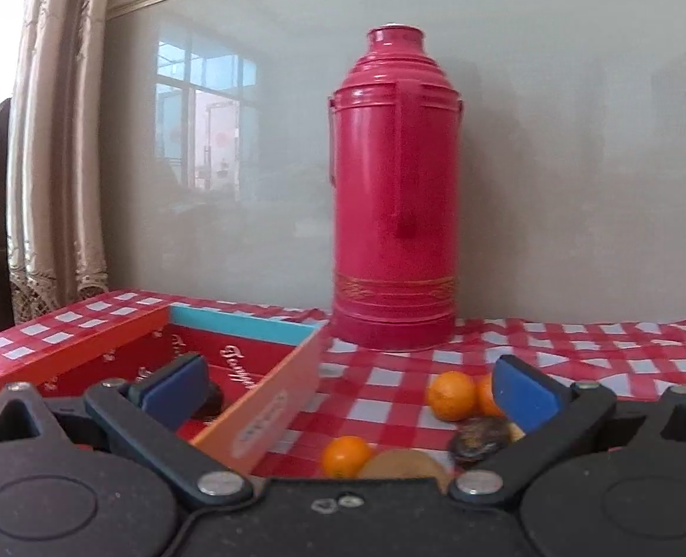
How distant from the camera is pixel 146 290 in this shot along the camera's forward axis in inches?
26.99

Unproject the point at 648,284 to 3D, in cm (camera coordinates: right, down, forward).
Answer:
(39.4, 1.3, 46.9)

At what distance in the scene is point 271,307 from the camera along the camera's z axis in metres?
0.572

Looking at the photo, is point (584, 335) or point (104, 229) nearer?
point (584, 335)

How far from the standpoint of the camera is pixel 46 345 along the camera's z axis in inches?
15.58

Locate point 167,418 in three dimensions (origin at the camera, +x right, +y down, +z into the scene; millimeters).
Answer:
(-44, 36, 100)

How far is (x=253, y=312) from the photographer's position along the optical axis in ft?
1.795

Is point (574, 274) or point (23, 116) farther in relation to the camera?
point (23, 116)

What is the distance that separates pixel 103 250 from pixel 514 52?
67.9 cm

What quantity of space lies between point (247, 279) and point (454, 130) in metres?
0.360

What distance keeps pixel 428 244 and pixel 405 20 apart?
0.309 meters

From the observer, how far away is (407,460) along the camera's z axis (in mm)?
198

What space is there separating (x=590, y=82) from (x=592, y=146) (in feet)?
0.273

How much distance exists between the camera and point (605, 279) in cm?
48.6

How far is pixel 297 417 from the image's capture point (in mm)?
309

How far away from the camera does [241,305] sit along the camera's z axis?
1.915 ft

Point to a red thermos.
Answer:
[395,196]
